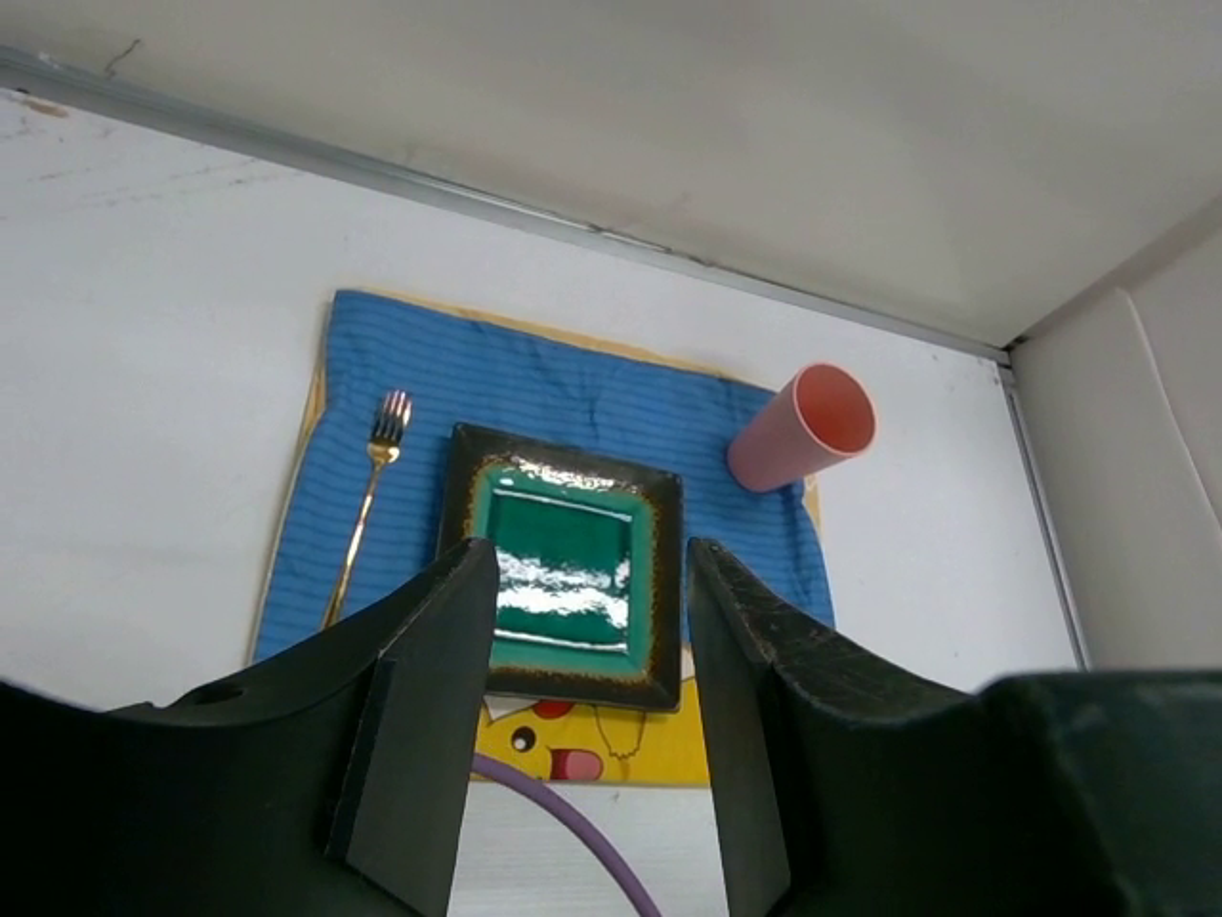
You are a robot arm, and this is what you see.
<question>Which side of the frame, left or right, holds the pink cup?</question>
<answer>Right.</answer>
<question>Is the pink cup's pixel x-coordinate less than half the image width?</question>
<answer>No.</answer>
